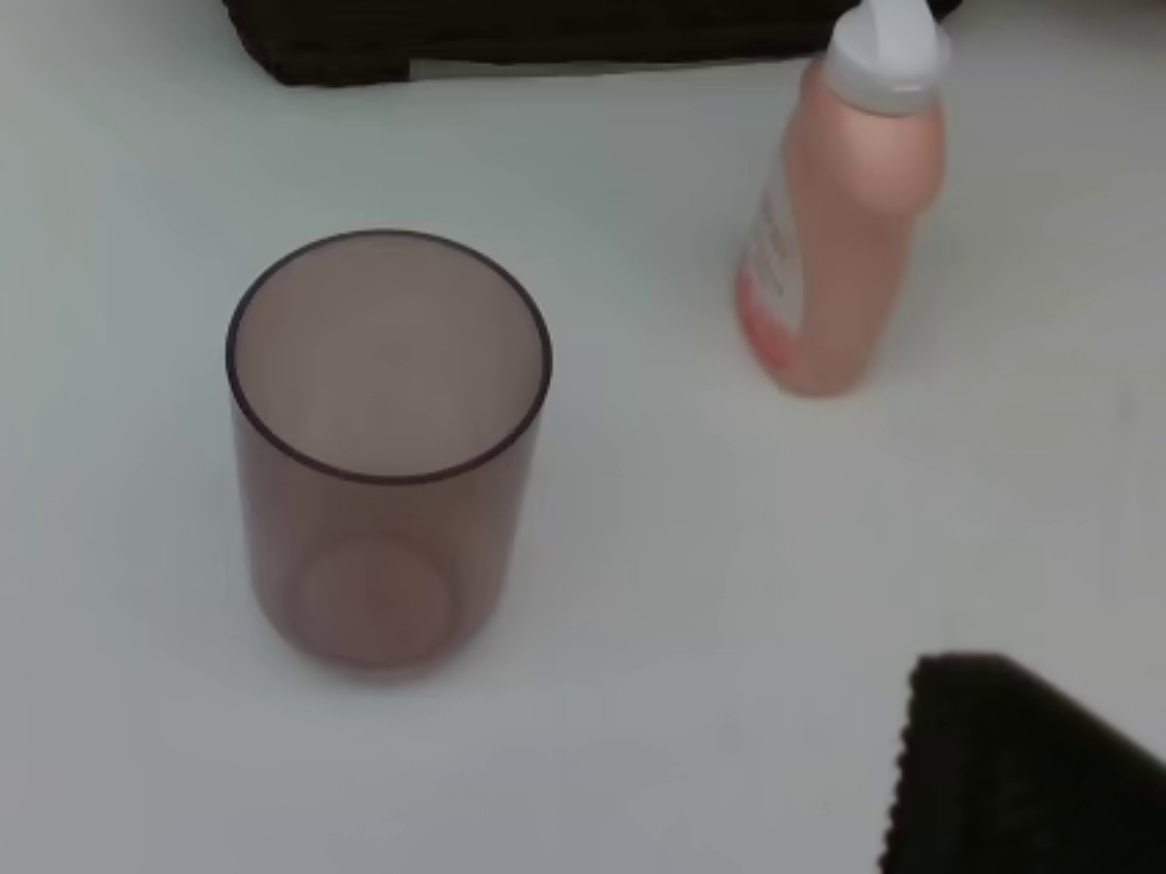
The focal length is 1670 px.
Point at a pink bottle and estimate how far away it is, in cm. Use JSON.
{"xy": [862, 158], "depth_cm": 41.3}
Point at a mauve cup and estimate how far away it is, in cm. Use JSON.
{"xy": [389, 355], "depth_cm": 40.0}
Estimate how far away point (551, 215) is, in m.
0.517
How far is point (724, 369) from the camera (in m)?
0.479
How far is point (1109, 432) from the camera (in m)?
0.467
